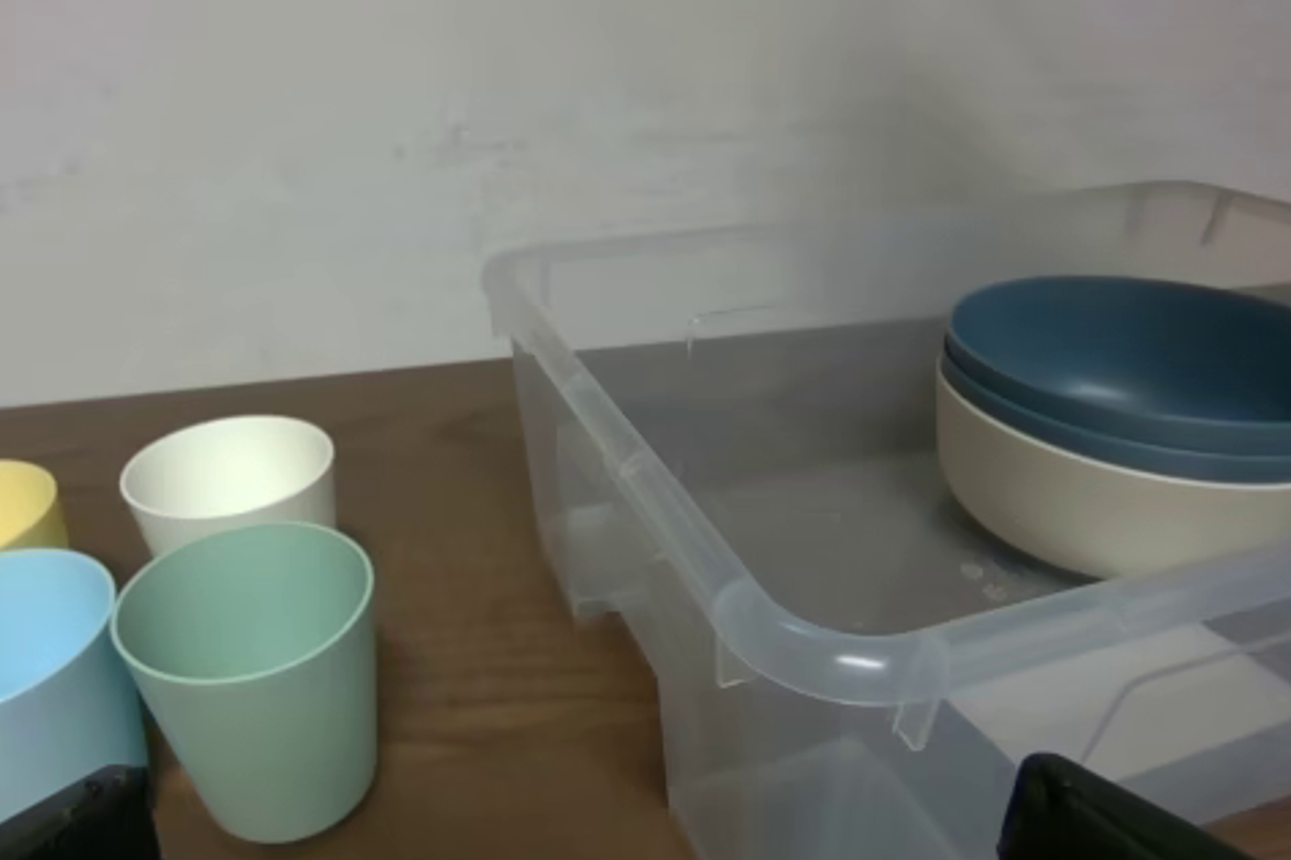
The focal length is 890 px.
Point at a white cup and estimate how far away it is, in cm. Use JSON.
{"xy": [238, 473], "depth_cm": 36.5}
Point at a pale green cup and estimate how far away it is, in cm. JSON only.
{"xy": [244, 612], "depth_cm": 30.8}
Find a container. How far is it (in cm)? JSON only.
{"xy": [880, 656], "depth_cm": 16.3}
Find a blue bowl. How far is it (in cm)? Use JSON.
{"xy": [1161, 364], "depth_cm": 42.2}
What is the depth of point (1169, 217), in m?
0.447
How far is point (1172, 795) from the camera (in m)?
0.255
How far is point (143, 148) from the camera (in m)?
0.516
